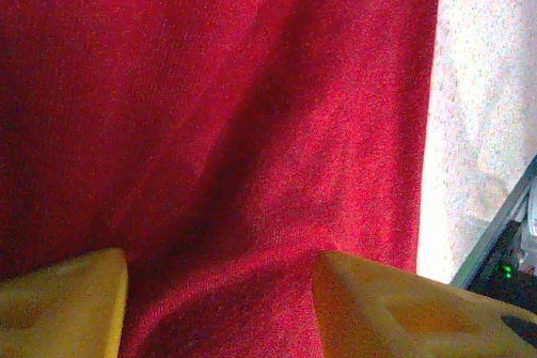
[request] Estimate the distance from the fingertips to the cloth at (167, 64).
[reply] 5.2cm
